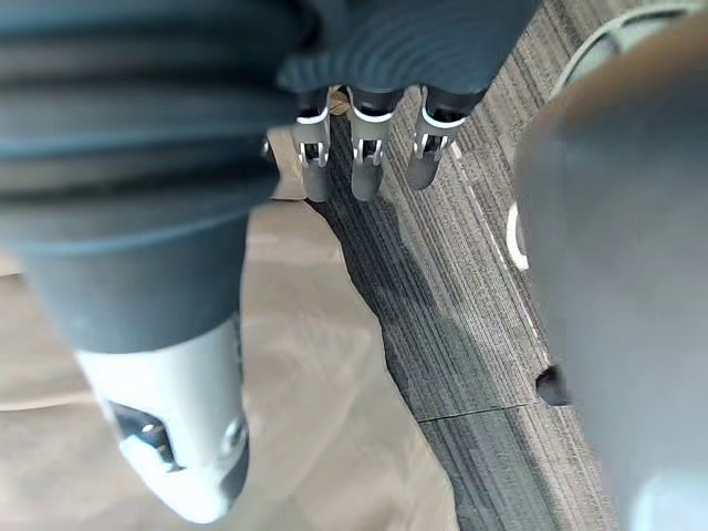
Question: Find the distance between the spot at pixel column 698, row 194 and the camera.
Answer: 6.4 centimetres.

Question: What distance separates the spot at pixel column 45, row 239 from the spot at pixel column 548, row 209?
Answer: 10.9 centimetres.

Question: How much distance separates the camera from the spot at pixel column 450, row 81?
Answer: 7.6 centimetres.

Question: What distance is the spot at pixel column 636, row 374 from the camera at?
Answer: 8.4 centimetres.

Question: Determine whether the spot at pixel column 470, row 59 is located at a distance greater than 10 centimetres from the camera. Yes or no?
Answer: No.

Question: What's the z-distance of the spot at pixel column 662, row 259 from the camera?
Answer: 7.2 centimetres.

